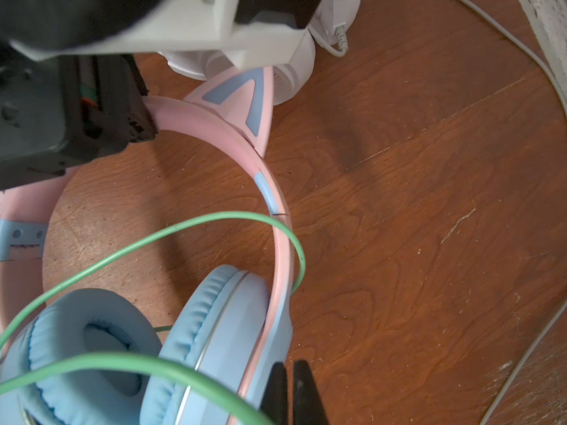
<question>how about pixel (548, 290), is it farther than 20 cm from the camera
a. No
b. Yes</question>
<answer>b.</answer>
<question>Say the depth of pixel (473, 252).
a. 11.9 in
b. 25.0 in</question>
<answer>a.</answer>
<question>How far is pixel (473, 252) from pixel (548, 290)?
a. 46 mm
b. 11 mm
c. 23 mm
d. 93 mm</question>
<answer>d.</answer>
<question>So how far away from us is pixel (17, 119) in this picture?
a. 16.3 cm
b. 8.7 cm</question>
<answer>b.</answer>
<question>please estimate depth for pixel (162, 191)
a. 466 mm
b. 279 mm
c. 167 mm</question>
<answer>b.</answer>
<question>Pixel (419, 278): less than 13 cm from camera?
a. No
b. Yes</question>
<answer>a.</answer>
